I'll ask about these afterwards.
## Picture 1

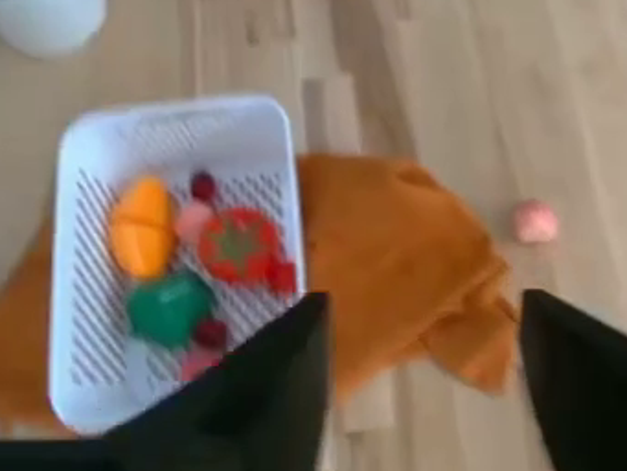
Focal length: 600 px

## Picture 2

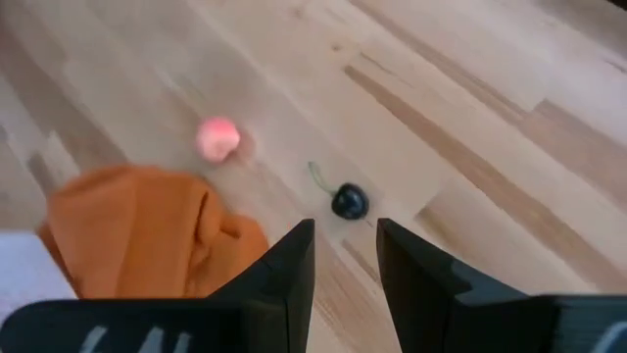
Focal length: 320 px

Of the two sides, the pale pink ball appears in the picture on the left.
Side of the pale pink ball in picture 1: right.
